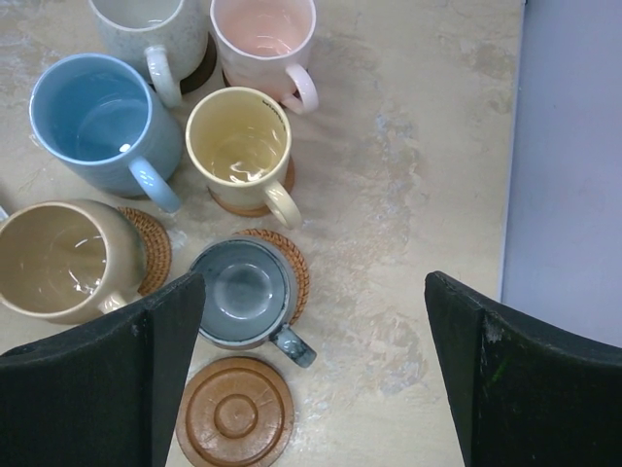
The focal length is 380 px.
- Starting at the grey-blue cup at [251, 286] in the picture, which horizontal direction leads toward the blue cup at [98, 117], right or left?
= left
- To increase the gap between the grey-blue cup at [251, 286] and the blue cup at [98, 117] by moving only the grey-blue cup at [251, 286], do I sweep it left or right in the image?
= right
